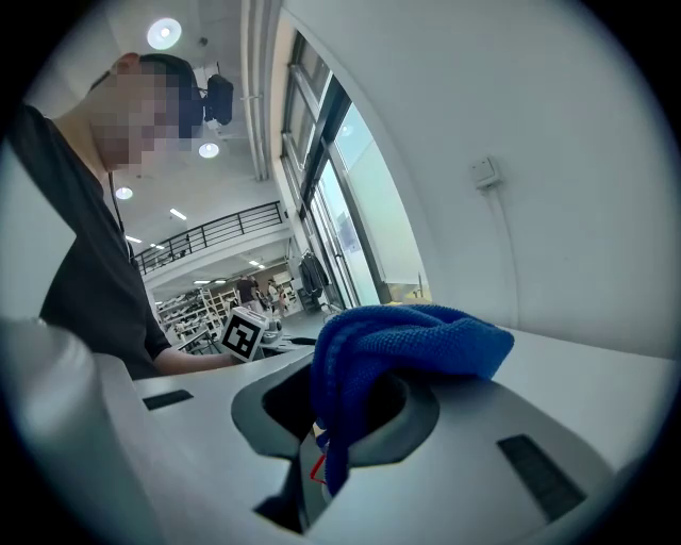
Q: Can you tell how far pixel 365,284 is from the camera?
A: approx. 211 centimeters
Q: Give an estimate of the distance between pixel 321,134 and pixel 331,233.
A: approx. 140 centimeters
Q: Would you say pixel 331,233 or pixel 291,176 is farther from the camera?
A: pixel 291,176
